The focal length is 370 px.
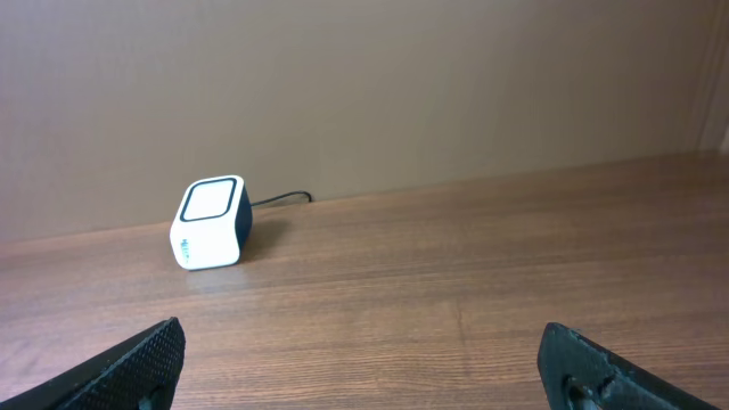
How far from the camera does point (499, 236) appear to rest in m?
0.463

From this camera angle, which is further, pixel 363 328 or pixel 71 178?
pixel 71 178

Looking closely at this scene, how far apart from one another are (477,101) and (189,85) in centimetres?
44.5

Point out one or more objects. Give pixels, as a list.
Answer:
- black cable (275, 198)

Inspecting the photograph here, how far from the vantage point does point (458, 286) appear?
0.389m

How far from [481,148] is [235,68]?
40.5 centimetres

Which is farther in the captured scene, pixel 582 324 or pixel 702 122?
pixel 702 122

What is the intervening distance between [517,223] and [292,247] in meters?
0.304

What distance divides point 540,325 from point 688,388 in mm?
100

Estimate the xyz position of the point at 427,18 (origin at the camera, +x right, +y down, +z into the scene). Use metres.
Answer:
(0.094, -0.261, 0.518)

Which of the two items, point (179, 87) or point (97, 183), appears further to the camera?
point (97, 183)

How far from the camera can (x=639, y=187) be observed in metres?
0.520

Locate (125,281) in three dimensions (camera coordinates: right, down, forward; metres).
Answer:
(-0.322, 0.107, 0.502)

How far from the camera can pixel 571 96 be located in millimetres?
565

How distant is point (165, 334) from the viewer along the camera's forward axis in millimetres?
87

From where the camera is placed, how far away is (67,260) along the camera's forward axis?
589mm

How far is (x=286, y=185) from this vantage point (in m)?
0.639

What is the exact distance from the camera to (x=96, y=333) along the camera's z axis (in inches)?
16.14
